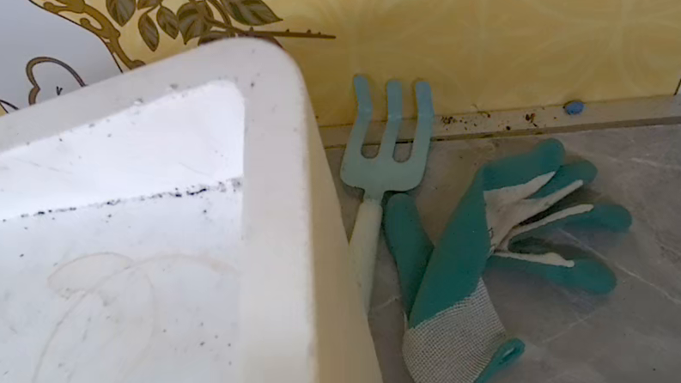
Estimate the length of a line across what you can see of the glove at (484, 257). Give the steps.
True span ≈ 15.3 cm
Edge pixels: (407, 317), (595, 173)
Span in pixels = √((595 − 407)² + (317 − 173)²) = 237 px
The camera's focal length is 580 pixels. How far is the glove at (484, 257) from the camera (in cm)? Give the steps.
Depth = focal length × true span ÷ span in pixels = 580 × 15.3 ÷ 237 = 37.4 cm
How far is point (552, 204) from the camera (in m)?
0.371
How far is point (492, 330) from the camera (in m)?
0.349
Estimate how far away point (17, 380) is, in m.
0.161
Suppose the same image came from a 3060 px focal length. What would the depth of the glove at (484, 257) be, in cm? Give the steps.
Depth = focal length × true span ÷ span in pixels = 3060 × 15.3 ÷ 237 = 197.5 cm
